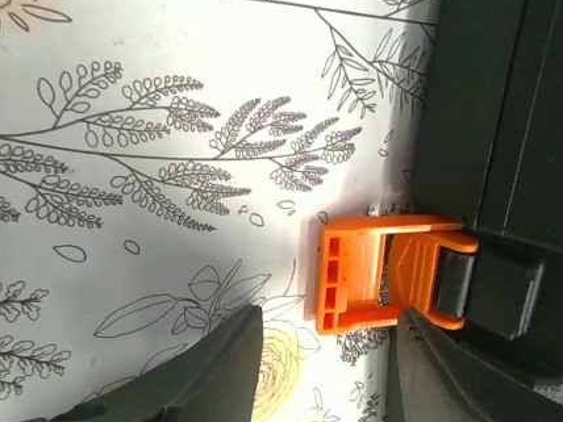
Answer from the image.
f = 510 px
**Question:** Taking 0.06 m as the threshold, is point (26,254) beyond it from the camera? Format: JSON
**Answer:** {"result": true}

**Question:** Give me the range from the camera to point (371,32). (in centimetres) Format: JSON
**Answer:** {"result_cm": 14.6}

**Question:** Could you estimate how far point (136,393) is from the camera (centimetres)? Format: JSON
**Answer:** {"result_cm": 8.5}

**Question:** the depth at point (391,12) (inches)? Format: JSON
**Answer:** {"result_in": 5.8}

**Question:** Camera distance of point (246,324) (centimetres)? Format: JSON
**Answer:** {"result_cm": 12.9}

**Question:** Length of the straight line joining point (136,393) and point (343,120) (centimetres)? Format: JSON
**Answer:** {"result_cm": 9.5}

